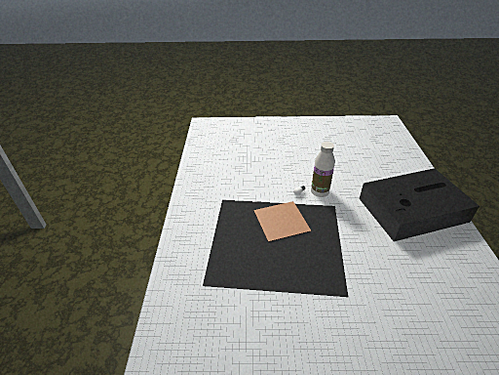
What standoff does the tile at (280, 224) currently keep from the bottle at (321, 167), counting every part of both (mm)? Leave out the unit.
63
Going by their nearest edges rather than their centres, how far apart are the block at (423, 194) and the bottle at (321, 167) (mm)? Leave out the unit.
76
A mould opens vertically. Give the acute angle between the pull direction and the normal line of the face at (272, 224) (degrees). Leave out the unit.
0
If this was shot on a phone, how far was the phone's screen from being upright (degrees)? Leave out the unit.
40
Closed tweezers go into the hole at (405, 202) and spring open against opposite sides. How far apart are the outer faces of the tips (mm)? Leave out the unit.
26
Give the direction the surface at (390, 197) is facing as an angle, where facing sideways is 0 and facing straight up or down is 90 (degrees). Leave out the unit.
90
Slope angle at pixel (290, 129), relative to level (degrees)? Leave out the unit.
0
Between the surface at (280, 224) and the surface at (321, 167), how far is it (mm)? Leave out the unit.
169
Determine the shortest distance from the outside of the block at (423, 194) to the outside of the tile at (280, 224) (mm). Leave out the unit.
165
